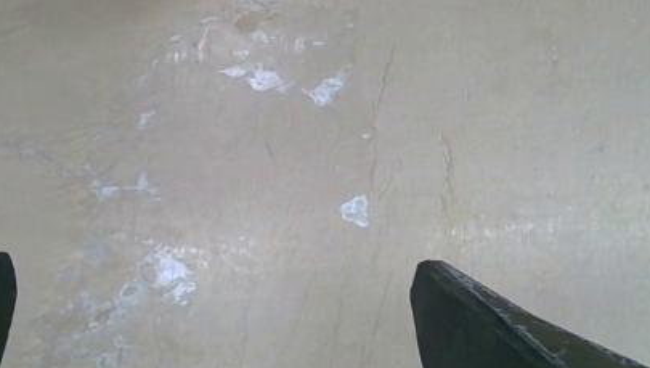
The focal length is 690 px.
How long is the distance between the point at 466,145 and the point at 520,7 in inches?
3.27

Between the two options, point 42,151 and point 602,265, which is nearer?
point 602,265

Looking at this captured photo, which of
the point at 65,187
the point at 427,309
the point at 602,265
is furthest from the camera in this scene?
the point at 65,187

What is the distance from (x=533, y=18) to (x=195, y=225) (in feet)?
0.724

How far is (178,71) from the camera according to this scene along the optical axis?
404 mm

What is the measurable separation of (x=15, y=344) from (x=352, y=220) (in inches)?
8.27

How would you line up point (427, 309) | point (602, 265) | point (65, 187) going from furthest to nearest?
point (65, 187)
point (602, 265)
point (427, 309)

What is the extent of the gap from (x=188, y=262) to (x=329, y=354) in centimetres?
9.3

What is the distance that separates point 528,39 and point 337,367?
20.6cm

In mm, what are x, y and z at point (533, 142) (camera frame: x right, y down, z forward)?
(110, -23, 384)

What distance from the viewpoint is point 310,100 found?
0.396m

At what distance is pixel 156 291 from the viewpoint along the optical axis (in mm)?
390

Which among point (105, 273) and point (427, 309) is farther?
point (105, 273)

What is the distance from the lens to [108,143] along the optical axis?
40.2 cm

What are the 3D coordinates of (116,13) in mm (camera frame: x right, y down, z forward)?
(-129, -105, 411)

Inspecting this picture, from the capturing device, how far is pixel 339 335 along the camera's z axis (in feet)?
1.248

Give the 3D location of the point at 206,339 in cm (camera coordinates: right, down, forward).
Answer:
(-6.7, 8.7, 38.5)

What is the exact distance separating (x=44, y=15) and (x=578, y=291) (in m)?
0.348

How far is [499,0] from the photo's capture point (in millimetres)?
394

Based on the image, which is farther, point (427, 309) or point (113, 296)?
point (113, 296)

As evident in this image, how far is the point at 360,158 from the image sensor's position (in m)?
0.390

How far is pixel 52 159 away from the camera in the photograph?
404mm

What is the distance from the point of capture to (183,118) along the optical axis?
40.1 centimetres
